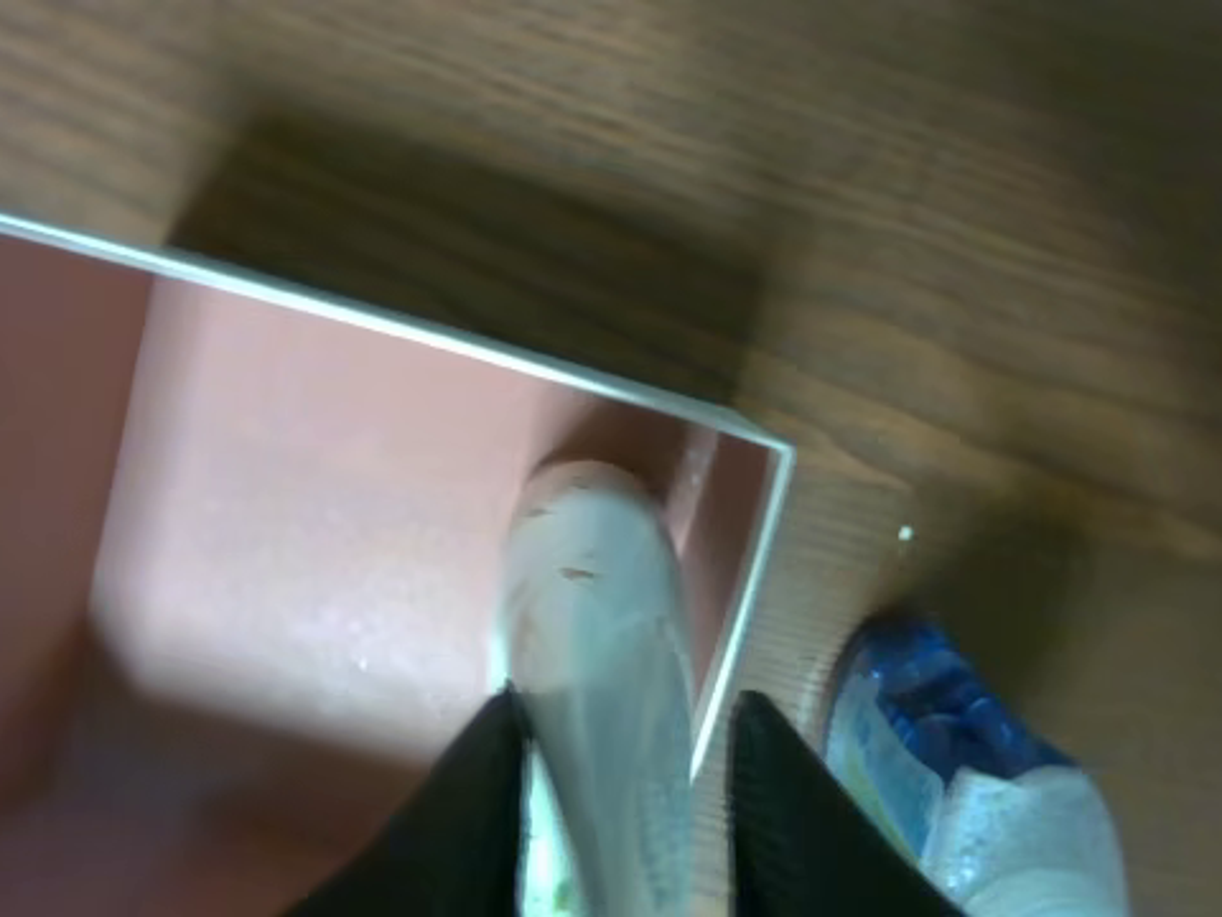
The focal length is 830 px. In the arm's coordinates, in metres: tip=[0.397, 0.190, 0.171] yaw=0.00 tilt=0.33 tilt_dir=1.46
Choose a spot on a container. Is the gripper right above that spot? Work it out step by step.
Container: at (207, 462)
Spot straight below the gripper: (608, 506)
Error right in the picture ≈ -0.131 m
Error up in the picture ≈ 0.014 m
Picture right, in the arm's axes = (cos(yaw), sin(yaw)) = (cos(0.00), sin(0.00)) = (1.000, 0.000)
Picture up, in the arm's axes = (-sin(yaw), cos(yaw)) = (0.000, 1.000)
Move = error right · picture right + error up · picture up = -0.131 · (1.000, 0.000) + 0.014 · (0.000, 1.000) = (-0.131, 0.014) m
Target = tip + move = (0.397, 0.190) + (-0.131, 0.014) = (0.266, 0.204) m
Length of the move = √((-0.131)² + 0.014²) = 0.132 m
Lined up (within 0.02 m)? 0.132 ≥ 0.02, so no
